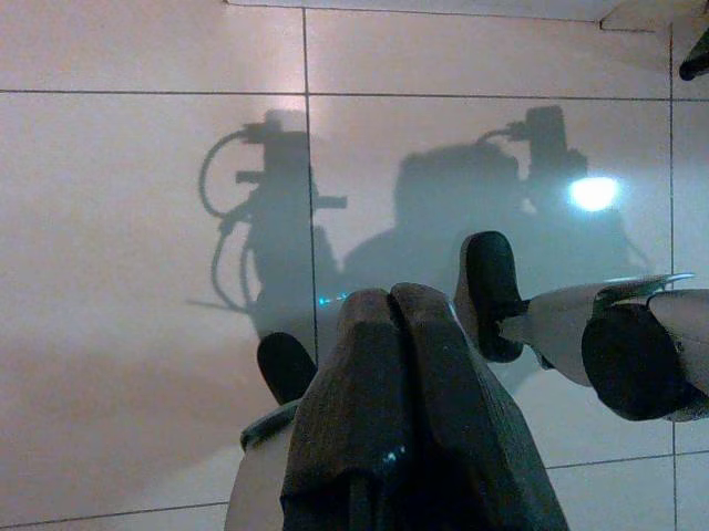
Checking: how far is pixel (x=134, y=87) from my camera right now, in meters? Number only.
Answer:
0.576
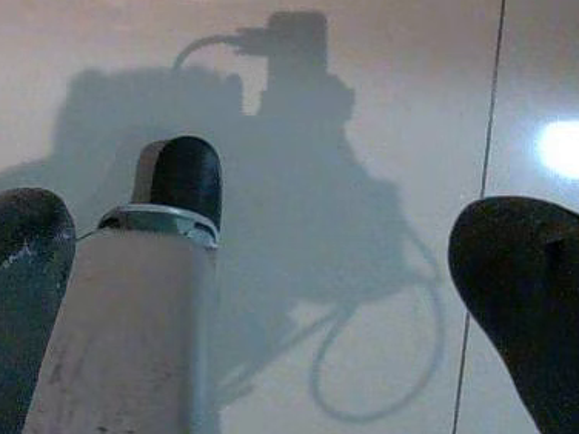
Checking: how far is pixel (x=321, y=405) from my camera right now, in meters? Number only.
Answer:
0.665
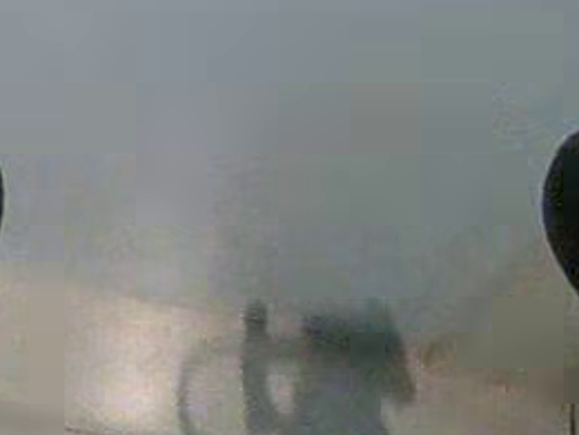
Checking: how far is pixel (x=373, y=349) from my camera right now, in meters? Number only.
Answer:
0.765
